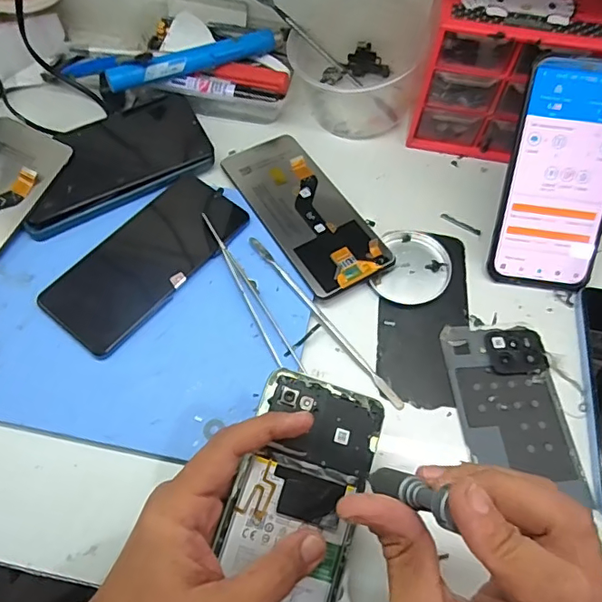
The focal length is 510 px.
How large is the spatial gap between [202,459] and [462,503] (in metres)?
0.131

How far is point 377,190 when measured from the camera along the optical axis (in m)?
0.439

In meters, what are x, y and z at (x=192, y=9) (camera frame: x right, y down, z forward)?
(-0.107, -0.287, 0.498)

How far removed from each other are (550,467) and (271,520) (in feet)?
0.625

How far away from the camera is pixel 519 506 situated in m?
0.201

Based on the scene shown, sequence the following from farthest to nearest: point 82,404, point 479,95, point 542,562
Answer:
point 479,95 → point 82,404 → point 542,562

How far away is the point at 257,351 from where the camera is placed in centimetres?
35.8

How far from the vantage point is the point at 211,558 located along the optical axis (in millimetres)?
252

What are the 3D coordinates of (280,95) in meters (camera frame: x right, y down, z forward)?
(-0.018, -0.184, 0.454)

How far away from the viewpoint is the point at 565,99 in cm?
36.6

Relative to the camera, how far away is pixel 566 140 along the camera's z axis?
0.371 meters

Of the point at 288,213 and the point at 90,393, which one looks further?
the point at 288,213

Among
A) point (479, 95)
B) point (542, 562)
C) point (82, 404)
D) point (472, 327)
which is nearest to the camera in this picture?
point (542, 562)

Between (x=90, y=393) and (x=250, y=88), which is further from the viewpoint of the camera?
(x=250, y=88)

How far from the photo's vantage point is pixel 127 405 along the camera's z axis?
33.7 cm

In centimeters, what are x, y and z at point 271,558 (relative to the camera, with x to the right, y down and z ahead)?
(-1.5, 13.3, 26.1)

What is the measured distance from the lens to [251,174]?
1.423 ft

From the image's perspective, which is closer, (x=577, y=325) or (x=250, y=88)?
(x=577, y=325)

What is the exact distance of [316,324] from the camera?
1.213ft

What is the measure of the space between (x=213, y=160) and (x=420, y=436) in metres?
0.282

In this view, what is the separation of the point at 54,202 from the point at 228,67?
0.202 meters

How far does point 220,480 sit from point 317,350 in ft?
0.442

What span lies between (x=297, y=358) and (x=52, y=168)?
0.248 m
